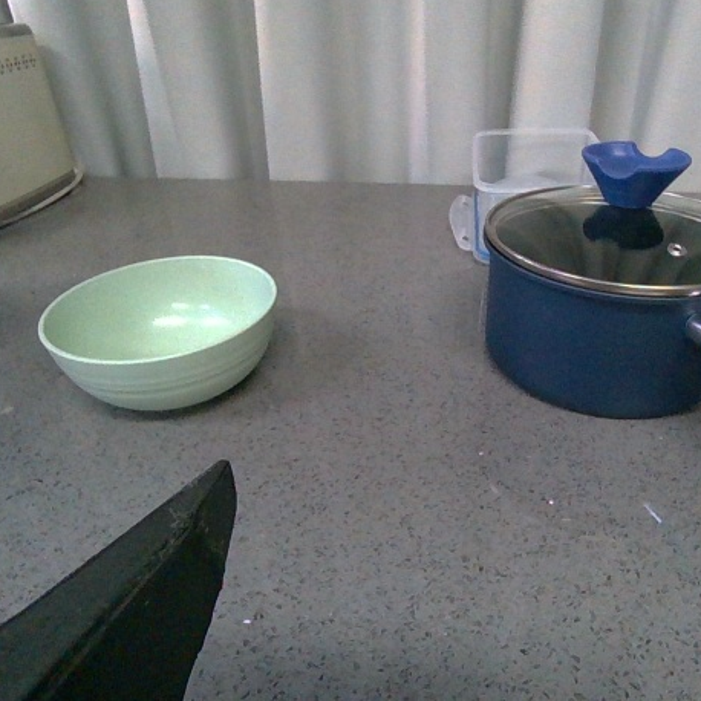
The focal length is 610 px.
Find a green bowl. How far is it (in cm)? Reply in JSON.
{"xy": [156, 334], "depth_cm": 42.2}
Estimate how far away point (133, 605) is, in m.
0.070
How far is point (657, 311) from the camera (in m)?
0.313
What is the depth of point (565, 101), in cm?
69.3
